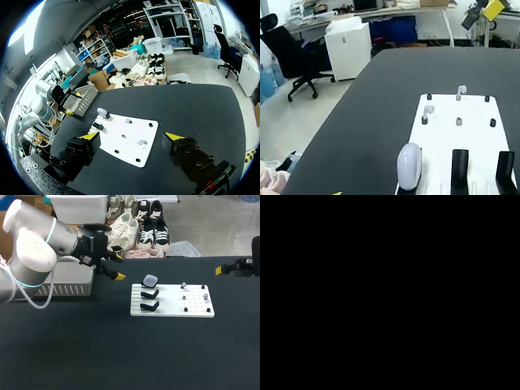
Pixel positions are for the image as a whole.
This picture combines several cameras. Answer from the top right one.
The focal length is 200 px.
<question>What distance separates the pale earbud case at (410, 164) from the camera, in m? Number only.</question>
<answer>0.221</answer>
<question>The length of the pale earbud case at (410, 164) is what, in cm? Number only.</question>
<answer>5.6</answer>
